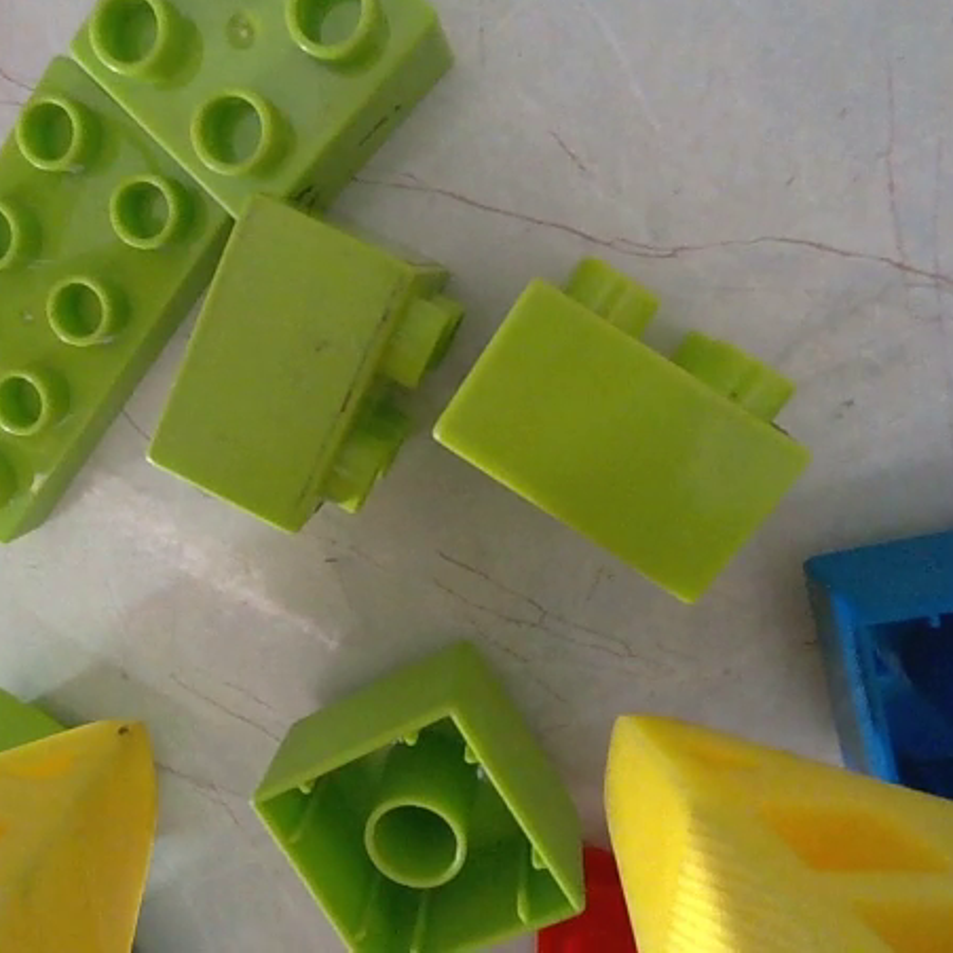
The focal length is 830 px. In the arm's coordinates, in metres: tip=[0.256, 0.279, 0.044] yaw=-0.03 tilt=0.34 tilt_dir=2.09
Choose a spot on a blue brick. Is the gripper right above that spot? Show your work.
Blue brick: pixel (945, 668)
Where the gripper would land: (397, 702)
Gap right in the image ≈ 0.062 m
Gap up in the image ≈ 0.010 m
Image right, in the arm's axes = (cos(yaw), sin(yaw)) = (cos(-0.03), sin(-0.03)) = (1.000, -0.030)
Image up, in the arm's axes = (-sin(yaw), cos(yaw)) = (0.030, 1.000)
Move = gap right · image right + gap up · image up = 0.062 · (1.000, -0.030) + 0.010 · (0.030, 1.000) = (0.062, 0.008) m
New position = tip + move = (0.256, 0.279) + (0.062, 0.008) = (0.318, 0.287) m
Length of the move = √(0.062² + 0.008²) = 0.063 m
Lined up (within 0.02 m)? 0.063 ≥ 0.02, so no
